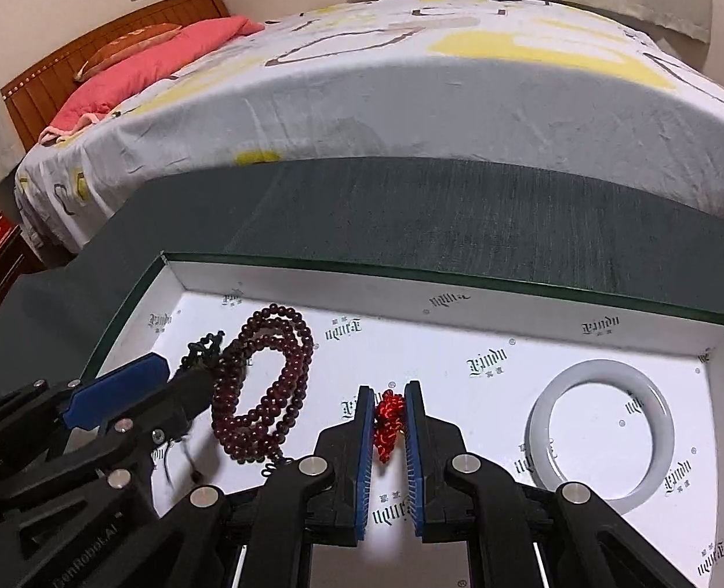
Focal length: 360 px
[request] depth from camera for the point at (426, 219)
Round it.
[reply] approximately 10in
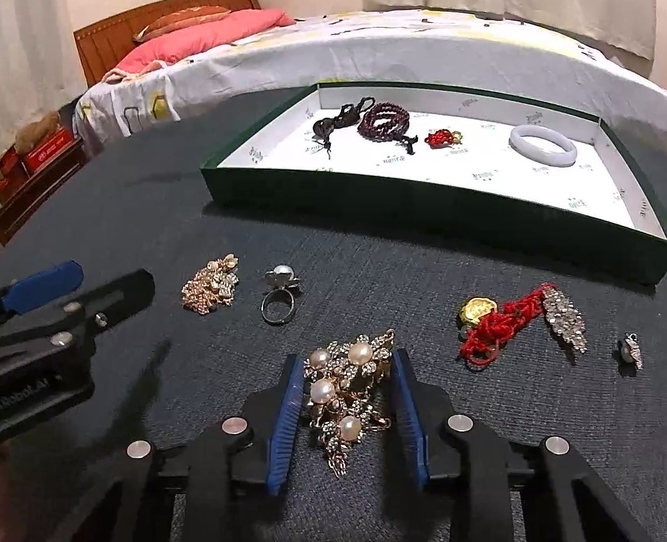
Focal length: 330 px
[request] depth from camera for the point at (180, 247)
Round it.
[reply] approximately 8in
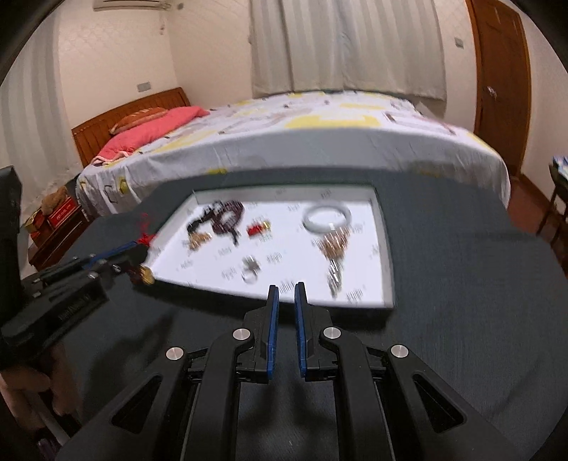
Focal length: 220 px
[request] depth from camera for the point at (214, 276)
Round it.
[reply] approximately 10in
